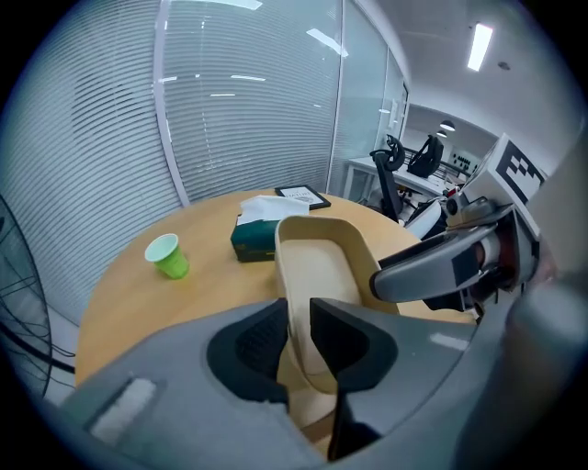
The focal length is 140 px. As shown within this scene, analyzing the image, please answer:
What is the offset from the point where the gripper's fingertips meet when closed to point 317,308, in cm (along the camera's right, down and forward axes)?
(0.7, 0.0, -2.0)

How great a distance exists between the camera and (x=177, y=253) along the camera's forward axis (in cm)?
21.4

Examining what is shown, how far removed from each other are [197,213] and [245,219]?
300 millimetres

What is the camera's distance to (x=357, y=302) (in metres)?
0.14

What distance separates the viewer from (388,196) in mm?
628

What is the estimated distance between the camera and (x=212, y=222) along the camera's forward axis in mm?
386

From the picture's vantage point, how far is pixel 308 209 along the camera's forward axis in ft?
0.95

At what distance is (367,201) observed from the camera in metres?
2.24

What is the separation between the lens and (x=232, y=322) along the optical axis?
0.06 metres

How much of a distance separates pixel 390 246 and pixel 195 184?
0.77 meters

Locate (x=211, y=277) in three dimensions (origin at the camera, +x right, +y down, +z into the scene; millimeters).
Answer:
(-170, 90, 247)

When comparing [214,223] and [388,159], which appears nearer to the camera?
[214,223]

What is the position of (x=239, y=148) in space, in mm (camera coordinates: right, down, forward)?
(-273, -408, 578)

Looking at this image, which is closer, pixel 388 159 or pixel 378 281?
pixel 378 281

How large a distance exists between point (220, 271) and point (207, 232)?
15.2cm

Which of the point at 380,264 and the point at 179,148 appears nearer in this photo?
the point at 380,264

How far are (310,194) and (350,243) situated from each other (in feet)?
1.34

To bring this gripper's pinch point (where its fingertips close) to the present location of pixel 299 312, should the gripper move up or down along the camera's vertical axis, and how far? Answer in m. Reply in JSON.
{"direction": "down", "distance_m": 0.027}

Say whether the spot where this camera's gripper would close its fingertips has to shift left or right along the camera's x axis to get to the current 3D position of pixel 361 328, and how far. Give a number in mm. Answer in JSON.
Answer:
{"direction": "right", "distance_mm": 24}

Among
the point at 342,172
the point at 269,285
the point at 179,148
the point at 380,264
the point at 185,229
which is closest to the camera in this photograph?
the point at 380,264

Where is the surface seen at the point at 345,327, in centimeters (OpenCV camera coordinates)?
(2.7, 5.1, 6.4)

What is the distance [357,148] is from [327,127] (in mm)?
634

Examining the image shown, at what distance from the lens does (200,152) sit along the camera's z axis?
0.47 metres

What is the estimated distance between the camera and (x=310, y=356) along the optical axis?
0.365ft

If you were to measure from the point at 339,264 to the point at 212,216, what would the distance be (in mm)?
422

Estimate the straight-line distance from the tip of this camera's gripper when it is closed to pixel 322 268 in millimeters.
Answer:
51

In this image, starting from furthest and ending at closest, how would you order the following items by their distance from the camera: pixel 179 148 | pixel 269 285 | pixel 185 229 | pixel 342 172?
pixel 342 172 > pixel 179 148 > pixel 185 229 > pixel 269 285
